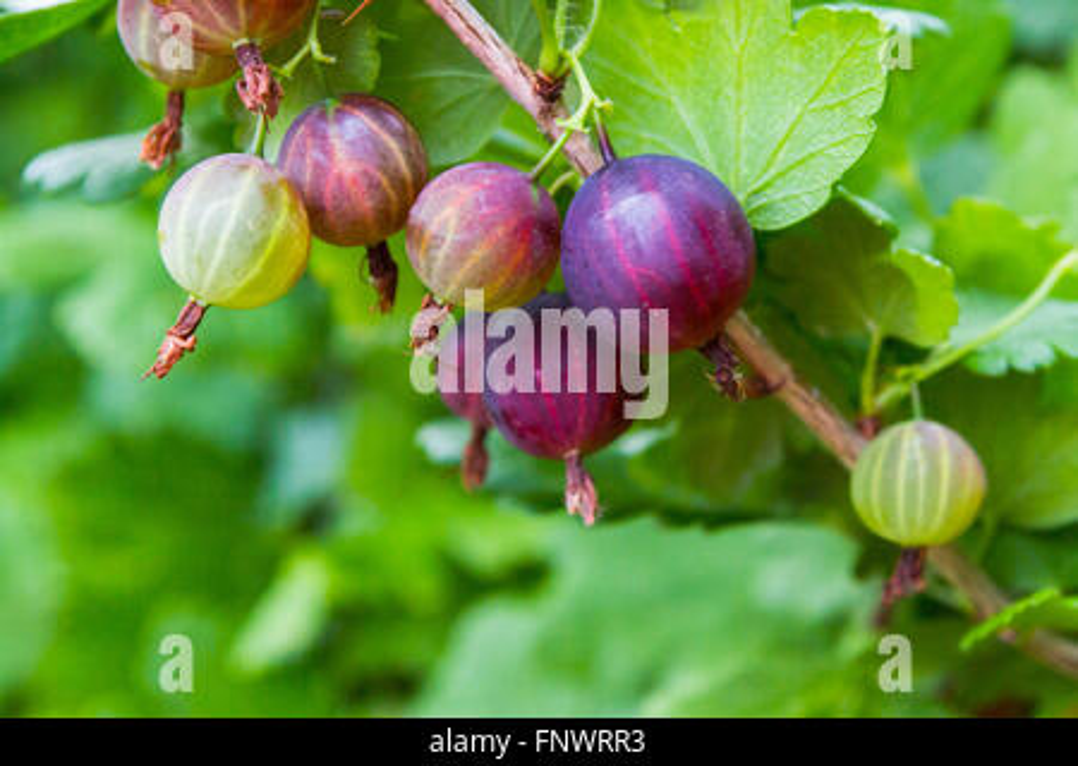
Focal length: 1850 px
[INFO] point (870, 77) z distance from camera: 8 in
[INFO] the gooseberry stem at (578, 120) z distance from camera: 8 in
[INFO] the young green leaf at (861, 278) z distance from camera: 9 in
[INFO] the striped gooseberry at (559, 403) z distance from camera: 8 in
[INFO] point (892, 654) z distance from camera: 10 in
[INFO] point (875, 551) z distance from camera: 11 in
